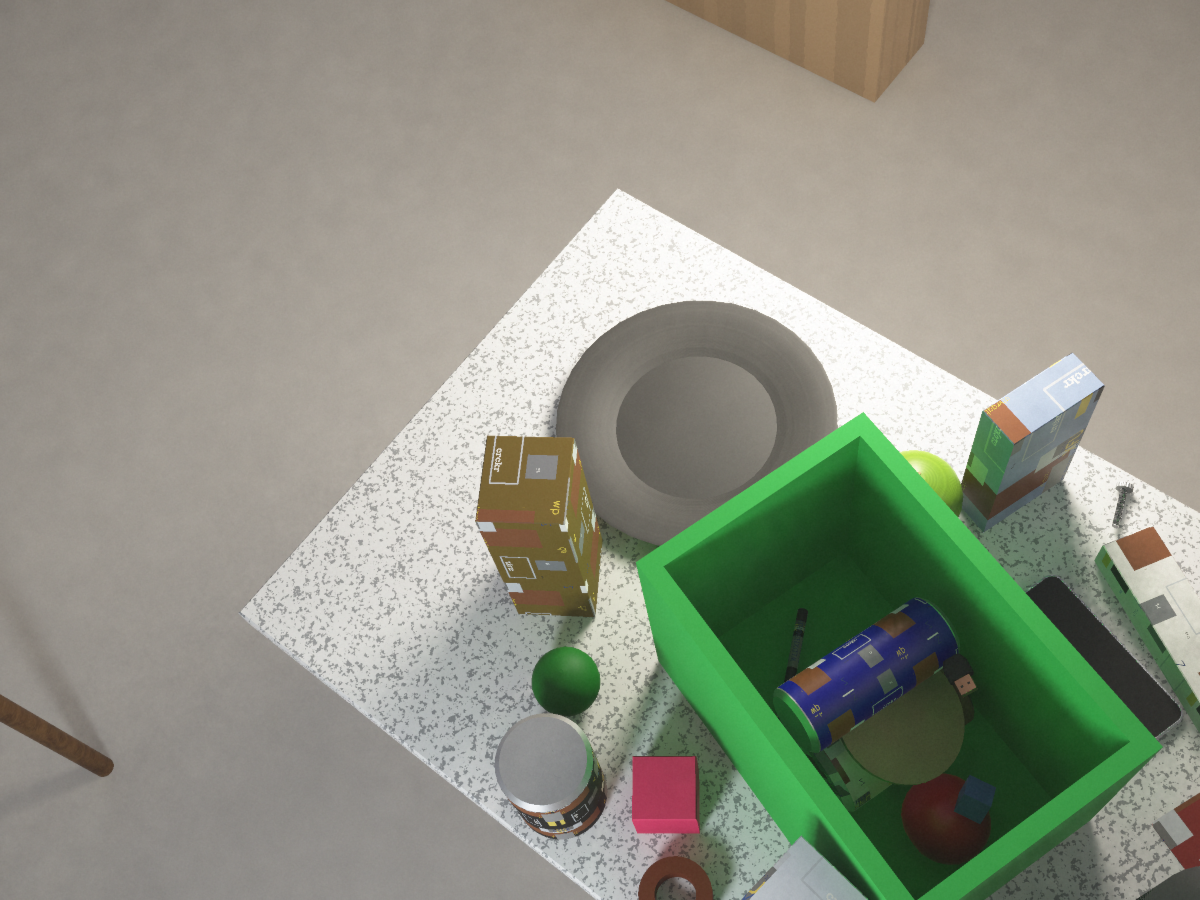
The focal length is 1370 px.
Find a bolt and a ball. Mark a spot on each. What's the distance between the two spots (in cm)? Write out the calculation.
Bolt: pixel (1123, 491), depth ≈ 116.9 cm
Ball: pixel (565, 681), depth ≈ 110.0 cm
Gap across the image ≈ 49.7 cm
Depth gap = 116.9 − 110.0 = 6.9 cm
Total distance = √(gap across the image² + depth gap²) = √(49.7² + 6.9²) = 50.2 cm
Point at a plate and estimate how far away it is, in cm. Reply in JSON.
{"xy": [690, 412], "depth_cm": 125.6}
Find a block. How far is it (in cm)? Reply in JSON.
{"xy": [975, 799], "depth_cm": 98.8}
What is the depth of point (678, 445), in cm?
124.2
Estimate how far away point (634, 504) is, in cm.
121.2
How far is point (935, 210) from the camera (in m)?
2.253
